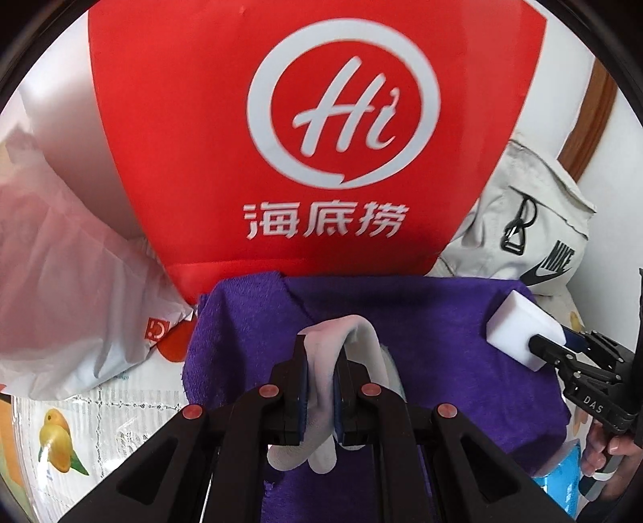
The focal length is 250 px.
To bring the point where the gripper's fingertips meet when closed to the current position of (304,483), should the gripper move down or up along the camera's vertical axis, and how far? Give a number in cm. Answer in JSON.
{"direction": "down", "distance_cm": 10.0}

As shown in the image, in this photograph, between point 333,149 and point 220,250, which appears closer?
point 333,149

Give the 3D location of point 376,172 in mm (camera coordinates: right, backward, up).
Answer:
(30, -114, 54)

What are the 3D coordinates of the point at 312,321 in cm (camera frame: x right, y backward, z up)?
(-0.4, -18.7, -3.2)

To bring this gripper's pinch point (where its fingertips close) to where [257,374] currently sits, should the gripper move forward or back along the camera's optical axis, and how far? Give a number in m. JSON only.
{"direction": "forward", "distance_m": 0.032}

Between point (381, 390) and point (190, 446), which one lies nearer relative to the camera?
point (190, 446)

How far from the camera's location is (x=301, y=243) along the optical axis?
153mm

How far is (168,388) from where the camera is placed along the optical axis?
148mm

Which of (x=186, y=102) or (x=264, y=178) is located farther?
(x=264, y=178)

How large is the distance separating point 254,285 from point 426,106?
14.9 cm

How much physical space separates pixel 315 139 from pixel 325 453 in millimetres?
149

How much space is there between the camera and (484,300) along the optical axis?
214mm

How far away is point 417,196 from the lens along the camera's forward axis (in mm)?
131

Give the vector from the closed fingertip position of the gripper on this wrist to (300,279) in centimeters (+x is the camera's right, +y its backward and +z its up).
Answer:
(-1.2, -4.7, 3.5)

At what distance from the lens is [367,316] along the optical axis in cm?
19.6

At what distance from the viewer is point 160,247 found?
0.134 meters

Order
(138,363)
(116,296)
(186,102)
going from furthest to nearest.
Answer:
(138,363) → (116,296) → (186,102)

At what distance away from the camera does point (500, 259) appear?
207 millimetres

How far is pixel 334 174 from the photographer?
0.112m

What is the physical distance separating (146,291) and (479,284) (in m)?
0.299

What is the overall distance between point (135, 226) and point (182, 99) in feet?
0.370

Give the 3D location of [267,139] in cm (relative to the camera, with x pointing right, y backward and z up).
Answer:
(-2.1, -9.1, 5.9)

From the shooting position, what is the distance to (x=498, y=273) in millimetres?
219

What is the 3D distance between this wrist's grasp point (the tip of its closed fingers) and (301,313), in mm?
51

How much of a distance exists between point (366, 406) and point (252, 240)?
11.2cm

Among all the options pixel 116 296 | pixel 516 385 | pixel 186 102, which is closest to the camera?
pixel 186 102

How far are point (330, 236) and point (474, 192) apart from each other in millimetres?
105
